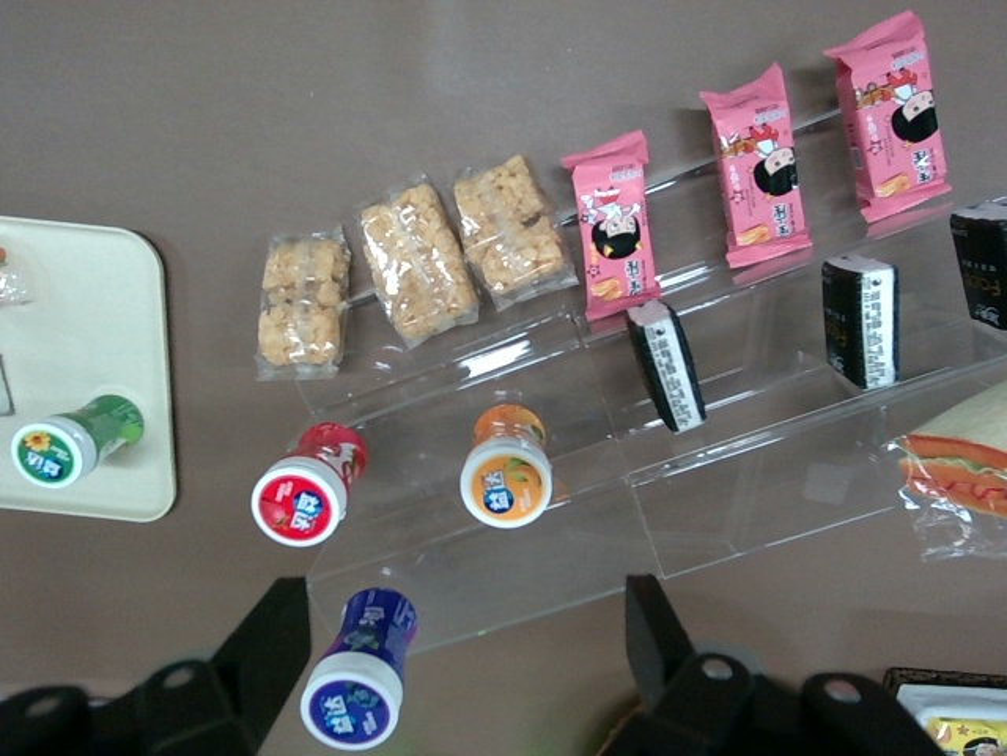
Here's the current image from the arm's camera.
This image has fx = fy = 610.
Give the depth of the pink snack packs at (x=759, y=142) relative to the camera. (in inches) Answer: Close to 15.8 inches.
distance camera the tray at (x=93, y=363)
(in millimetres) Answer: Roughly 528 millimetres from the viewpoint.
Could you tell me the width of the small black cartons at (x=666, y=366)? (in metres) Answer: It measures about 0.030 metres.
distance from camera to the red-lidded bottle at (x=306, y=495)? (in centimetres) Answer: Roughly 36.7 centimetres from the viewpoint.
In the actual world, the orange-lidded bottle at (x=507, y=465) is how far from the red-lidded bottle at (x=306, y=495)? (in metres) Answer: They're about 0.124 metres apart.
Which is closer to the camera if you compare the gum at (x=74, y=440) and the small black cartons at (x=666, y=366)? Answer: It's the small black cartons.
